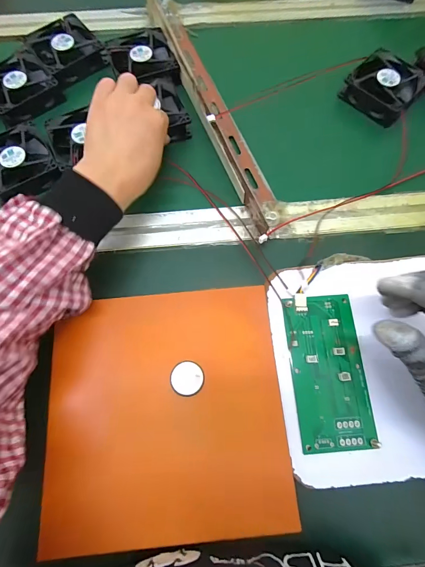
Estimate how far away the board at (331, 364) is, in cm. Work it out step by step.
Opposite edges: (318, 296), (341, 451)
True size ≈ 14.1 cm
Size in the image = sqrt((341 - 318)^2 + (451 - 296)^2) = 157 px
Focal length ≈ 310 px
Distance = focal length * true size / size in the image = 310 * 14.1 / 157 = 27.8 cm
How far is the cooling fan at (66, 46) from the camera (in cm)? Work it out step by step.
Opposite edges: (47, 24), (92, 74)
True size ≈ 9.0 cm
Size in the image = sqrt((92 - 47)^2 + (74 - 24)^2) = 67 px
Distance = focal length * true size / size in the image = 310 * 9.0 / 67 = 41.6 cm
